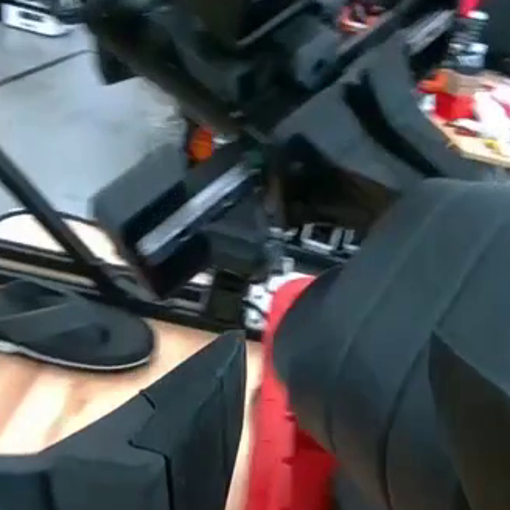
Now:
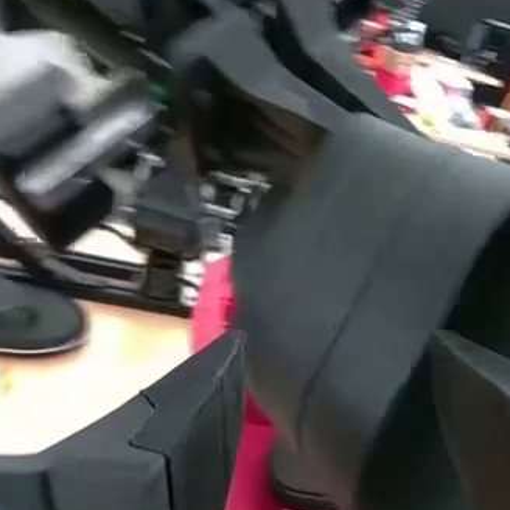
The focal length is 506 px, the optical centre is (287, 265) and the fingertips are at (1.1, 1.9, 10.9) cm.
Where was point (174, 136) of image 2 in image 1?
[264, 191]
